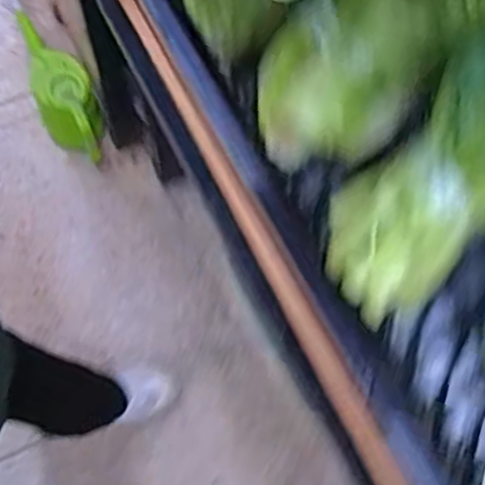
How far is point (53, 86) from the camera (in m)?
1.44
